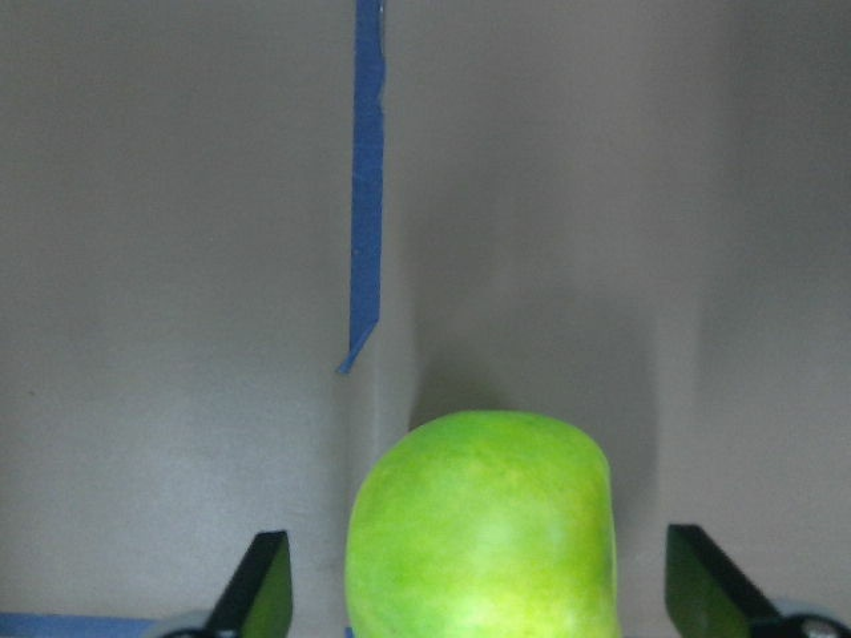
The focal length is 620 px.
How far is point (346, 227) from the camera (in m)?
0.202
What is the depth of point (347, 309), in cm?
20.6
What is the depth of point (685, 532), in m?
0.137
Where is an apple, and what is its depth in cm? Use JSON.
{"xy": [483, 531], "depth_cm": 15.4}
